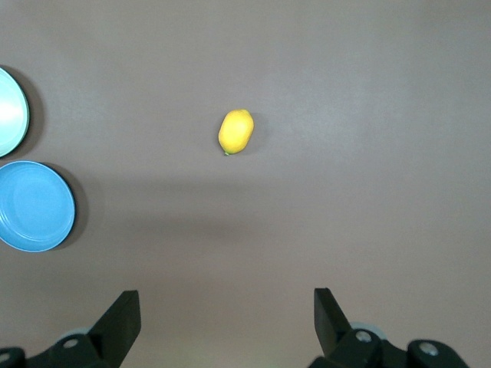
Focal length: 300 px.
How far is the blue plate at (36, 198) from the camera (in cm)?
64.4
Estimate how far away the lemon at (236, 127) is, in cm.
56.3
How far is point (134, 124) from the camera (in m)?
0.609
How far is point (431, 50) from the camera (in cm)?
55.7
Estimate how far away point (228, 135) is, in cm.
53.8
